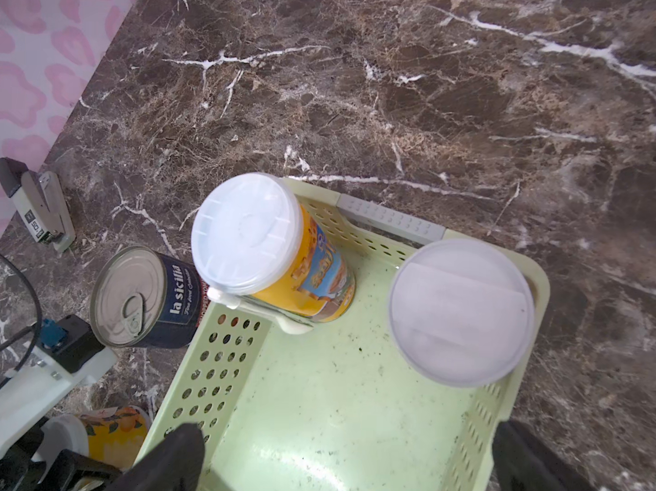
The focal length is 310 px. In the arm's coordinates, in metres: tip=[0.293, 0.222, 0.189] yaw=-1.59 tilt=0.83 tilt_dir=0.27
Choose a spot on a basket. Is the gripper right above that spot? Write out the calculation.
Basket: at (348, 449)
Spot straight below the gripper: (409, 402)
Offset right in the picture ≈ -0.053 m
Offset up in the picture ≈ -0.035 m
Picture right, in the arm's axes = (cos(yaw), sin(yaw)) = (cos(-1.59), sin(-1.59)) = (-0.019, -1.000)
Picture up, in the arm's axes = (-sin(yaw), cos(yaw)) = (1.000, -0.019)
Move = offset right × picture right + offset up × picture up = -0.053 × (-0.019, -1.000) + (-0.035) × (1.000, -0.019) = (-0.034, 0.054) m
New position = tip + move = (0.293, 0.222) + (-0.034, 0.054) = (0.259, 0.276) m
Length of the move = √((-0.034)² + 0.054²) = 0.064 m
Lined up (within 0.02 m)? 0.064 ≥ 0.02, so no
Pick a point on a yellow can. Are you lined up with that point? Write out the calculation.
Yellow can: at (263, 253)
Spot straight below the gripper: (409, 402)
Offset right in the picture ≈ -0.055 m
Offset up in the picture ≈ 0.076 m
Picture right, in the arm's axes = (cos(yaw), sin(yaw)) = (cos(-1.59), sin(-1.59)) = (-0.019, -1.000)
Picture up, in the arm's axes = (-sin(yaw), cos(yaw)) = (1.000, -0.019)
Move = offset right × picture right + offset up × picture up = -0.055 × (-0.019, -1.000) + 0.076 × (1.000, -0.019) = (0.077, 0.054) m
New position = tip + move = (0.293, 0.222) + (0.077, 0.054) = (0.370, 0.276) m
Length of the move = √(0.077² + 0.054²) = 0.094 m
Lined up (within 0.02 m)? 0.094 ≥ 0.02, so no
